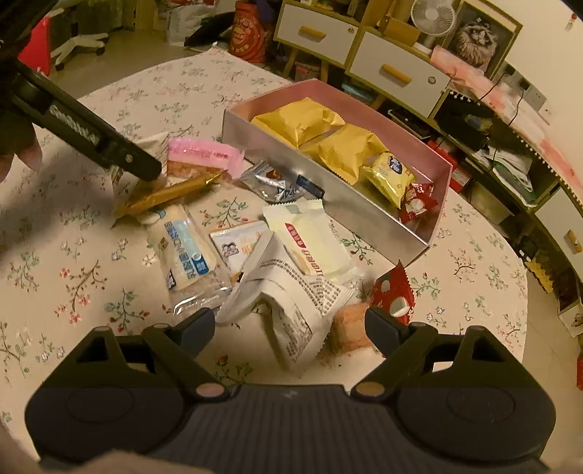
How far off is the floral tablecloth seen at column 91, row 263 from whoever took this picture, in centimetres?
19.1cm
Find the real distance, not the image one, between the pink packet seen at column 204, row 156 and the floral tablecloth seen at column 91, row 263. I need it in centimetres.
15.1cm
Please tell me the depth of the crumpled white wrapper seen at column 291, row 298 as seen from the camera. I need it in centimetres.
16.4cm
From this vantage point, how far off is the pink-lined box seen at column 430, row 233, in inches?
9.6in
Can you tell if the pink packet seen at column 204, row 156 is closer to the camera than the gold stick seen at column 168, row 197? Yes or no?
No
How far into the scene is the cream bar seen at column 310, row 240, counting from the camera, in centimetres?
23.7cm
